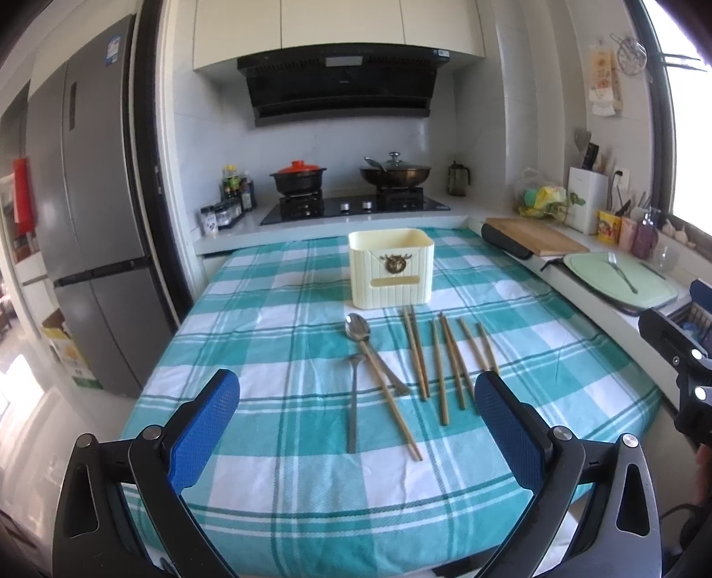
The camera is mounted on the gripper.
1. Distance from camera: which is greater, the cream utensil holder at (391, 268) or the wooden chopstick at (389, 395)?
the cream utensil holder
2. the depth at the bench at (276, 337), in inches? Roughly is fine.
20 inches
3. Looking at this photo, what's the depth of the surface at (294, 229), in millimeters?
946 millimeters
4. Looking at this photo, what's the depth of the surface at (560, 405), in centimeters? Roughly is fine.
29 centimeters
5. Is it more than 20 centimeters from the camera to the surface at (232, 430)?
yes
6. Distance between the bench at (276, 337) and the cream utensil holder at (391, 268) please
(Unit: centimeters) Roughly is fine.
25 centimeters
